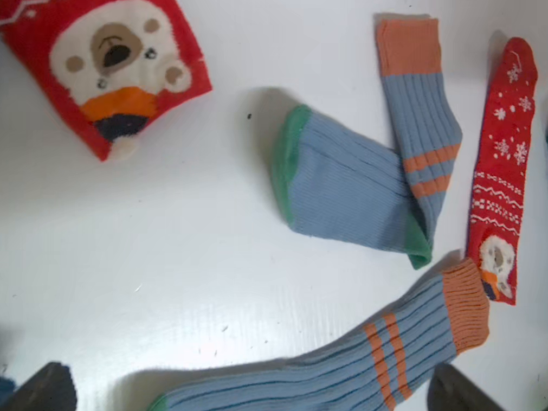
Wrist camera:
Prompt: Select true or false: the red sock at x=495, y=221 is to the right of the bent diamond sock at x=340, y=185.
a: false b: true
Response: b

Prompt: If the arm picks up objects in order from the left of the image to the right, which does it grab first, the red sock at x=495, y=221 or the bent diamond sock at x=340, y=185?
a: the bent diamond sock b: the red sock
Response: a

